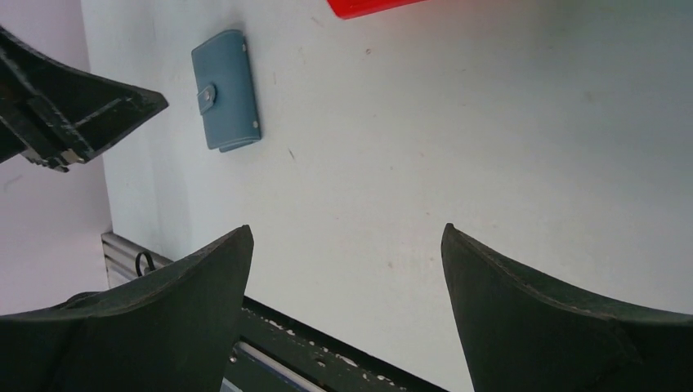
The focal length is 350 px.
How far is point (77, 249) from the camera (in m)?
0.66
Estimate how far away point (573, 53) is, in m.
0.18
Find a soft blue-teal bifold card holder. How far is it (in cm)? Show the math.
Position in the image: (220, 56)
Endpoints: (216, 36), (234, 149)
Size in the image = sqrt((234 - 216)^2 + (149 - 36)^2) = 114 px
Real size: about 10.8 cm
Distance from the camera = focal length * real size / size in the image = 350 * 10.8 / 114 = 33.2 cm
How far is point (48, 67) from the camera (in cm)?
23.1
